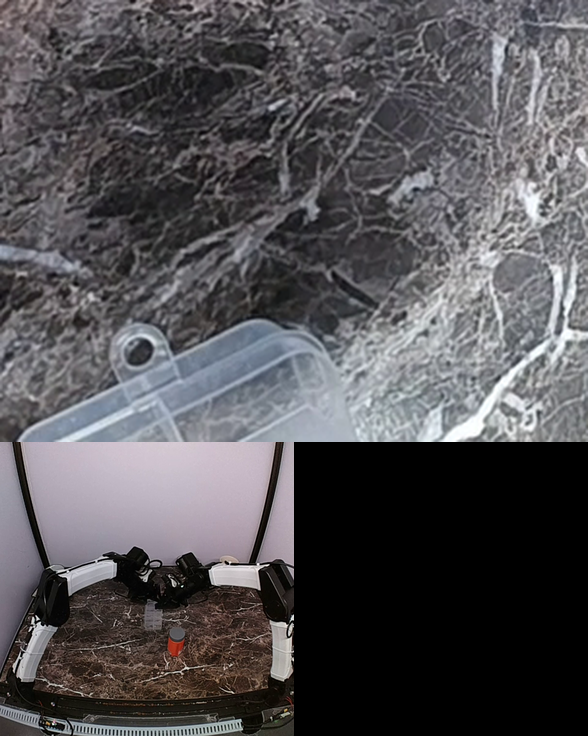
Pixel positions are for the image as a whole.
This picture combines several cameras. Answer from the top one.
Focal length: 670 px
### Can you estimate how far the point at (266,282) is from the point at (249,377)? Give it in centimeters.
2.3 cm

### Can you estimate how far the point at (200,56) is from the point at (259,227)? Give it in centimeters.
4.1 cm

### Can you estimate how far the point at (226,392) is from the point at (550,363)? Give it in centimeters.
11.3 cm

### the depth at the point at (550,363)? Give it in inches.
8.0 in

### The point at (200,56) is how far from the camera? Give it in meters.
0.144 m

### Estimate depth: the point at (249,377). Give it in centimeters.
15.2 cm

